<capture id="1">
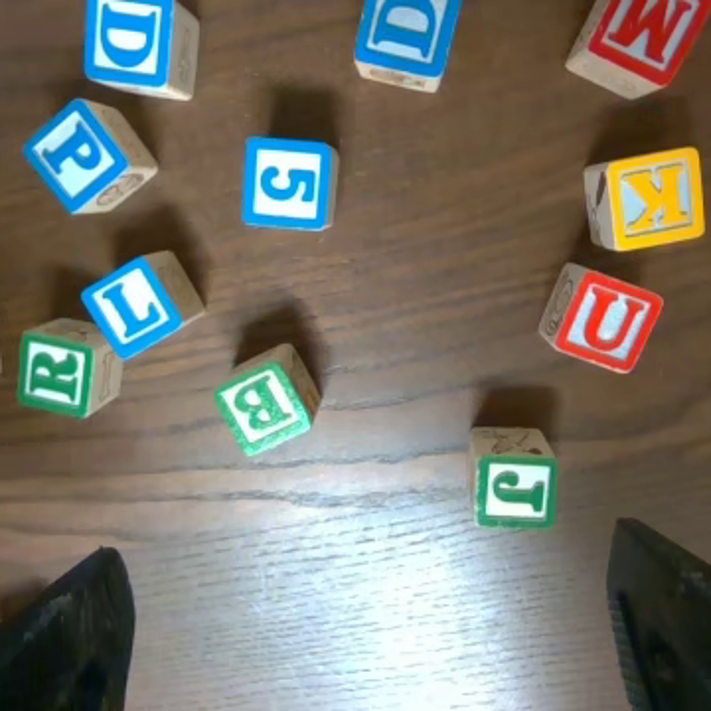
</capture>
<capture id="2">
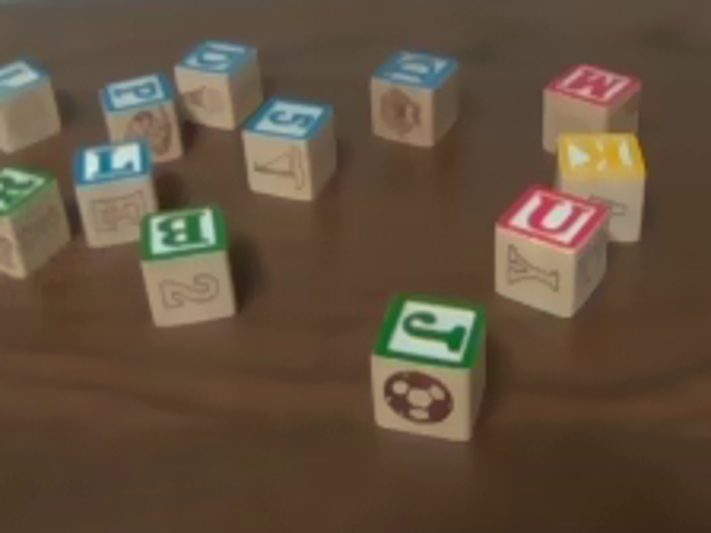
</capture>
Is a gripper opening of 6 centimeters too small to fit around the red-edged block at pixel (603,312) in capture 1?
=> no
